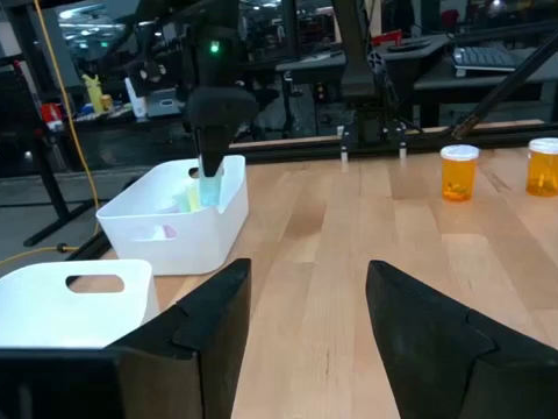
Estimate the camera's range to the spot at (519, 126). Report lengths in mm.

717 millimetres.

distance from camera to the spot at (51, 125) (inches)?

86.0 inches.

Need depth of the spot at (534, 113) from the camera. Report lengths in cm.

91.9 centimetres.

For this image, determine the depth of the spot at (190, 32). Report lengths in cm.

35.3 centimetres.

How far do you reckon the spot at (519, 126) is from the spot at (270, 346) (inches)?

26.4 inches.

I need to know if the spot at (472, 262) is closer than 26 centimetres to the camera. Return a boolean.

False

